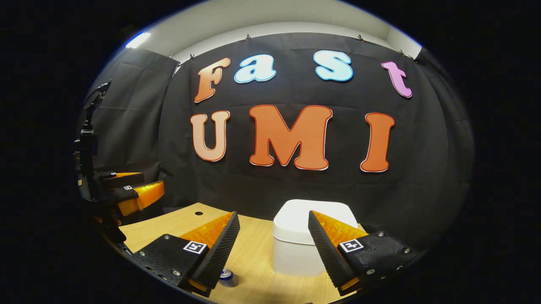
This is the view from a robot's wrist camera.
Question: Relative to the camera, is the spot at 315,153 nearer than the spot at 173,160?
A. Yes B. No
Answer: A.

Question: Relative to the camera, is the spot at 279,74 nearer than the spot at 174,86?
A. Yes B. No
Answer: A.

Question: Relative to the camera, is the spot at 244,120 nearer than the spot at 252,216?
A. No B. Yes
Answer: B.

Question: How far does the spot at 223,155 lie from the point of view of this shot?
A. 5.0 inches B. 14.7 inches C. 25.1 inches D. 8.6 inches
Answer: C.

